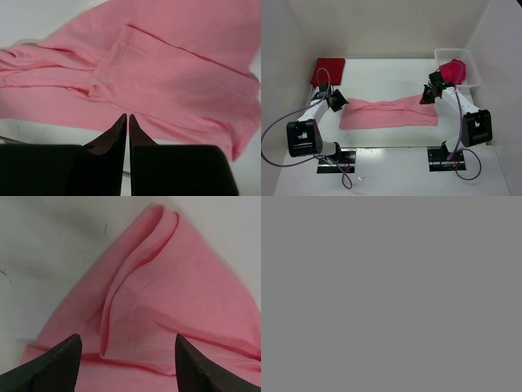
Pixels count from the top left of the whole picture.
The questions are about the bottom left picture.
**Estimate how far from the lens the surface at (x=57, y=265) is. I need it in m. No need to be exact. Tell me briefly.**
The surface at (x=57, y=265) sits 0.17 meters from the camera.

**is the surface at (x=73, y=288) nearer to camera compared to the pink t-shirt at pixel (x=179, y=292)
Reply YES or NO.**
YES

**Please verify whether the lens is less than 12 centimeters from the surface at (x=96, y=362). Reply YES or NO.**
NO

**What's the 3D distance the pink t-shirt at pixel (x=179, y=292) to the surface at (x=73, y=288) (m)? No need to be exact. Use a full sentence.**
Measured in 3D, the distance from the pink t-shirt at pixel (x=179, y=292) to the surface at (x=73, y=288) is 0.08 meters.

